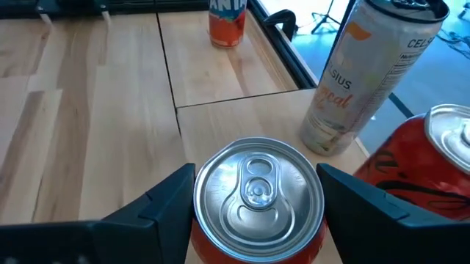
In 3D, how far are the fingertips from the red Fanta can at (221, 29)? (in mm) Leave out the unit.
Answer:
376
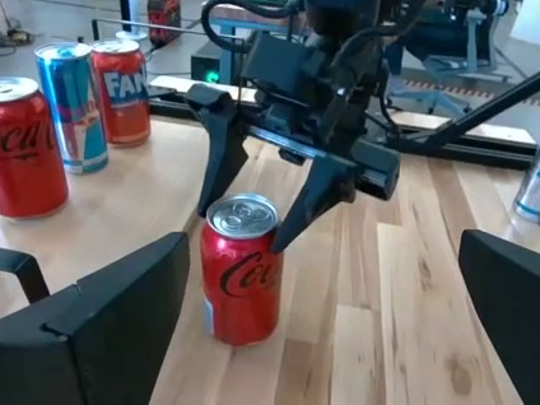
In 3D, how far are the fingertips from the slim silver-and-blue canned beverage at (63, 56)? (in mm) Leave out the unit.
Answer:
400
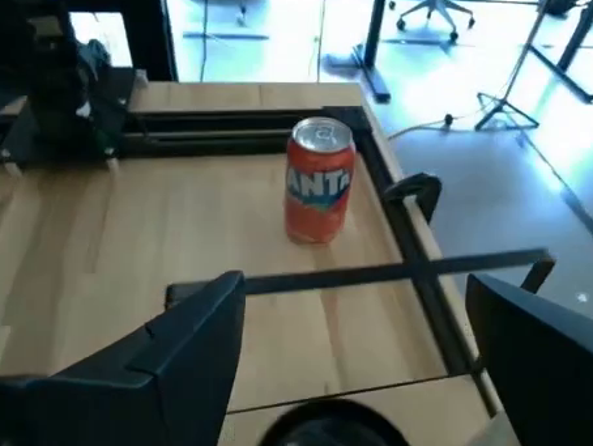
In 3D, how far are the fingertips from the red can at (320, 145)? (in mm) Leave out the unit.
Answer:
280
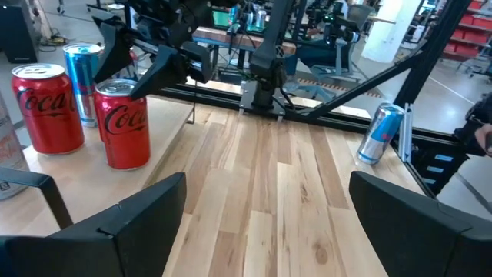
In 3D, how far are the fingertips from the silver can at (12, 158)? (in mm) Leave out the unit.
Answer:
334
